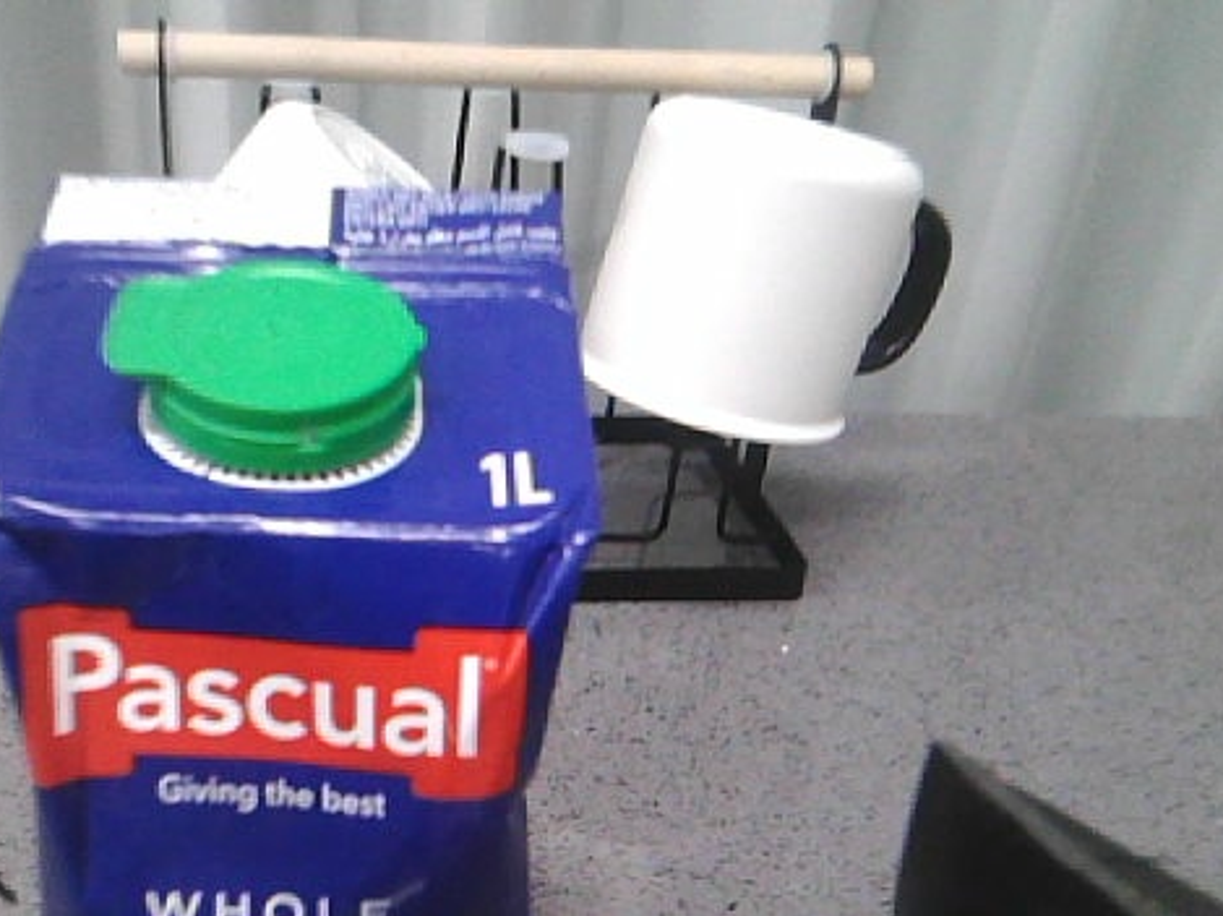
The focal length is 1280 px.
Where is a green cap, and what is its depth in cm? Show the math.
Pixel: (272, 364)
Endpoints: (110, 367), (415, 367)
Size in pixels = 415 - 110 = 305 px
Actual size ~ 3.3 cm
Distance = focal length * actual size / size in pixels = 1280 * 3.3 / 305 = 13.8 cm
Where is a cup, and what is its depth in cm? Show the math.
Pixel: (775, 254)
Endpoints: (721, 435), (818, 124)
Size in pixels = sqrt((818 - 721)**2 + (435 - 124)**2) = 326 px
Actual size ~ 9.3 cm
Distance = focal length * actual size / size in pixels = 1280 * 9.3 / 326 = 36.5 cm
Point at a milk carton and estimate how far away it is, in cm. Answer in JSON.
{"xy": [267, 494], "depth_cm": 13.7}
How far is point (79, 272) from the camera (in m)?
0.166
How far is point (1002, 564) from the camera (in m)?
0.506
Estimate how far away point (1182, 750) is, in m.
0.411
